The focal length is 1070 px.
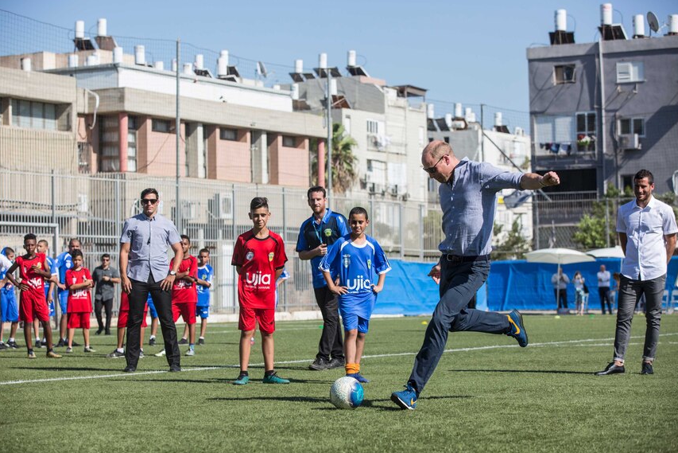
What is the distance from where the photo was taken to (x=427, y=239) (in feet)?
141

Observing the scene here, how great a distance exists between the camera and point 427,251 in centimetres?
4109

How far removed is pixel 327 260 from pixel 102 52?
5861 cm

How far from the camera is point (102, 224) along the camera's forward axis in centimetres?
2932

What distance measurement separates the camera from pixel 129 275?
12878mm

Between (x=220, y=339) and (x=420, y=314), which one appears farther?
(x=420, y=314)

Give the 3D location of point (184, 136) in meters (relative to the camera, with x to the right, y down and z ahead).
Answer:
(-8.12, -4.71, 56.13)

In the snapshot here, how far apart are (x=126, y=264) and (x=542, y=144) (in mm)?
54129

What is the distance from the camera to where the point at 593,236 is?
172 ft

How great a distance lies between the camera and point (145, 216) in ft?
42.9

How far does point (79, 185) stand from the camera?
28555 millimetres

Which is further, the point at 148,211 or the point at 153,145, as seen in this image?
the point at 153,145

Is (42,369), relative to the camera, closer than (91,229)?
Yes

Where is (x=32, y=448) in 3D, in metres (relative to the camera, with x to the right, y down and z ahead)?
(-1.86, 1.34, 6.49)

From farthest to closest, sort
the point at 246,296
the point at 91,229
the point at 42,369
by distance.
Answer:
1. the point at 91,229
2. the point at 42,369
3. the point at 246,296

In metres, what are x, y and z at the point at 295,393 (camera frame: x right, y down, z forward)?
(-0.39, 1.51, 9.66)

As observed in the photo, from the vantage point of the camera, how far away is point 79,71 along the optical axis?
56.0 meters

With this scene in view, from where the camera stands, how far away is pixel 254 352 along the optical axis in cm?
1658

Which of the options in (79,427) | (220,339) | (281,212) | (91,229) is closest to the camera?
(79,427)

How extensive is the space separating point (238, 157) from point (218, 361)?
45334 mm

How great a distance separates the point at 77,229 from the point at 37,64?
40.9m

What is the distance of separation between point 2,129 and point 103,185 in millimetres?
16755

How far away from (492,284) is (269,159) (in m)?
22.5
